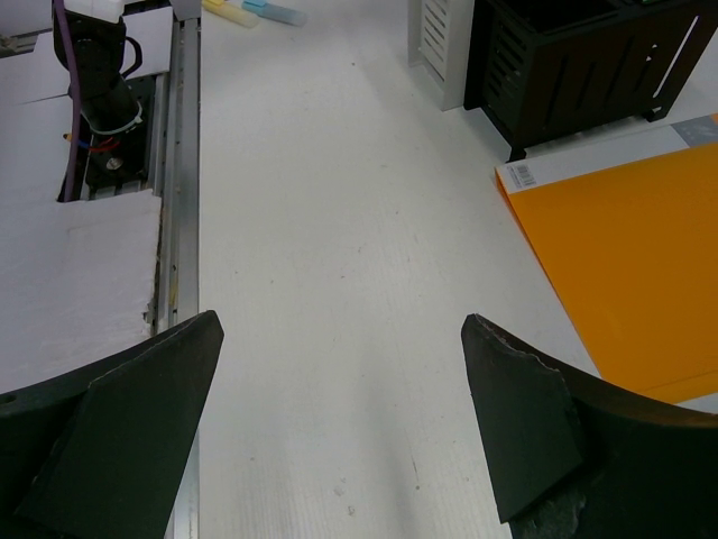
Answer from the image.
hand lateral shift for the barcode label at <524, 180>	16.6 cm right
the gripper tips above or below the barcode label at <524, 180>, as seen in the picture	below
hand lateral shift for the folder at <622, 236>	24.1 cm right
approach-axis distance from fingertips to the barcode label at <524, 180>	26.3 cm
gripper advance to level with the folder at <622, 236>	19.4 cm
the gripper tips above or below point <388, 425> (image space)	above
